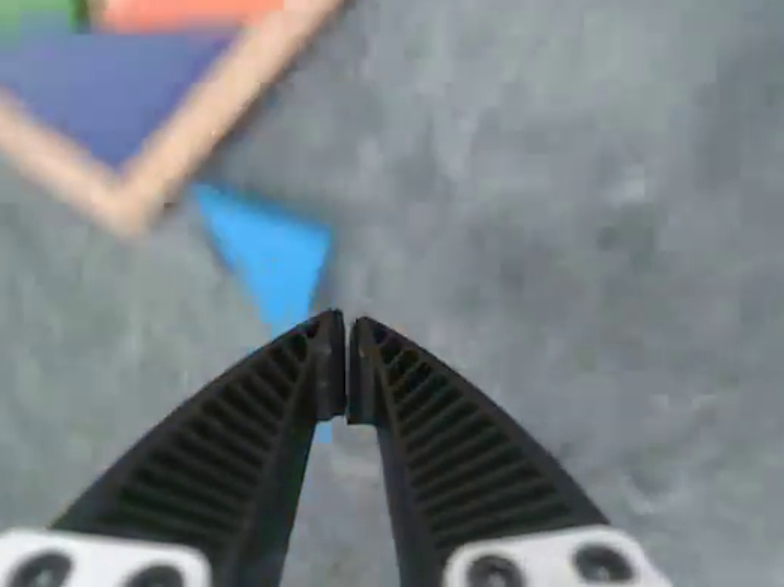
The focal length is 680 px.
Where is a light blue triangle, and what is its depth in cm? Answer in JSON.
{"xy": [278, 249], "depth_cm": 16.1}
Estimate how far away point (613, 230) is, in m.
0.178
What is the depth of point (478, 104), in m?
0.164
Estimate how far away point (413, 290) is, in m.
0.179
